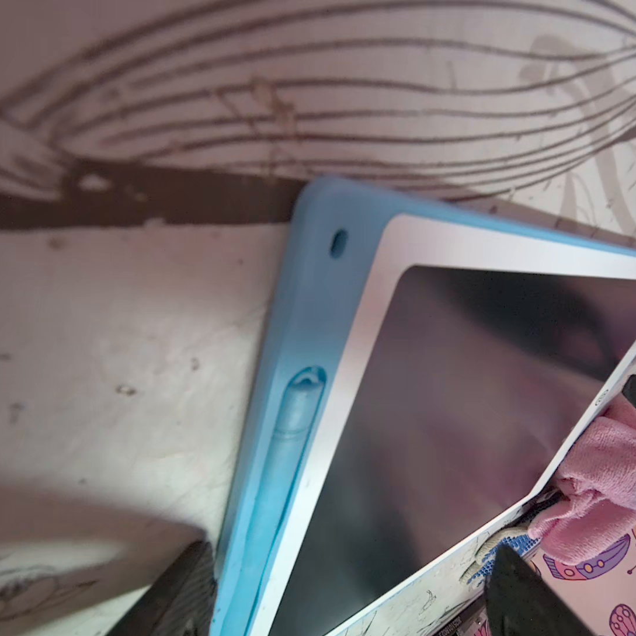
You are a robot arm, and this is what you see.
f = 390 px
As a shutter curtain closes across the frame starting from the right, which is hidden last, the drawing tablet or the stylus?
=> the stylus
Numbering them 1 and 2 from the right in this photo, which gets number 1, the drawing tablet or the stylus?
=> the drawing tablet
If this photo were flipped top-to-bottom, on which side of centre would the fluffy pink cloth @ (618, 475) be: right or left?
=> right
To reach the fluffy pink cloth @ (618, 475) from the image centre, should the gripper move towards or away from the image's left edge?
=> away from
